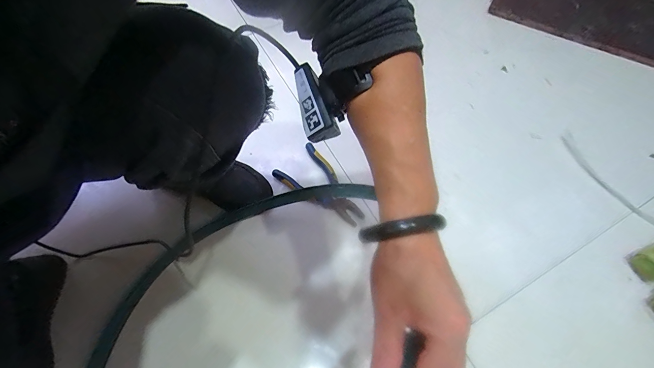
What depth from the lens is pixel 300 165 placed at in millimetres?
648

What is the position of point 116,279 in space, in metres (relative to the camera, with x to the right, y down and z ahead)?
(-0.356, 0.161, 0.530)

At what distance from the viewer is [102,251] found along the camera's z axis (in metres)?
0.556

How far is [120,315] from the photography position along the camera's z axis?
0.500m

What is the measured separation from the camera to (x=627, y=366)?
47.9cm

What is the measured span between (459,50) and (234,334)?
0.925m

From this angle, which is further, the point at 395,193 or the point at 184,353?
the point at 184,353

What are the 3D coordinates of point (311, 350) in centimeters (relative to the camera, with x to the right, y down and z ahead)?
(-2.4, 26.3, 49.4)

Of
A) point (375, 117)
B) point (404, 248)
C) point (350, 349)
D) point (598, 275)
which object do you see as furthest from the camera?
point (598, 275)

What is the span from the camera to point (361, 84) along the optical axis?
251 millimetres

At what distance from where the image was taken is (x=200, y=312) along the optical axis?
51.7 cm

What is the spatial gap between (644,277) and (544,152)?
0.271 m

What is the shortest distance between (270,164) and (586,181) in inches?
24.85

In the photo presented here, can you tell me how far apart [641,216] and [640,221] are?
0.047ft

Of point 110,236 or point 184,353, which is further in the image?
point 110,236

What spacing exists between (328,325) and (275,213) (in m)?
0.213

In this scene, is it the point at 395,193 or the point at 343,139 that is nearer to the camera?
the point at 395,193

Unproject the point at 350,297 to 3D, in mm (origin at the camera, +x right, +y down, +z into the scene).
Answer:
(39, 189, 523)

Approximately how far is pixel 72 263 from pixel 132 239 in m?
0.095

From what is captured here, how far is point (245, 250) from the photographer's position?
1.854 ft

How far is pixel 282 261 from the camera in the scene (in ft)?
1.838

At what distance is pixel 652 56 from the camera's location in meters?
0.747

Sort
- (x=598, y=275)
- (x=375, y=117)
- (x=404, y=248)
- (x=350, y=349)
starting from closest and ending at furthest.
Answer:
1. (x=404, y=248)
2. (x=375, y=117)
3. (x=350, y=349)
4. (x=598, y=275)
